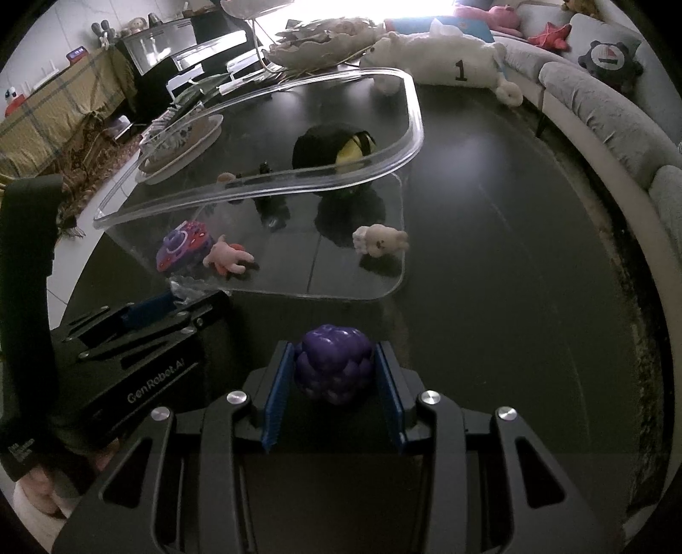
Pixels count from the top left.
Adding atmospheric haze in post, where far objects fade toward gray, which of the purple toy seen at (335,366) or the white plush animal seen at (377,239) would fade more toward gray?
The white plush animal
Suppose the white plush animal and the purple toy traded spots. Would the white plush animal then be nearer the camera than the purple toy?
Yes
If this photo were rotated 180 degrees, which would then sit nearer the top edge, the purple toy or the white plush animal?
The purple toy
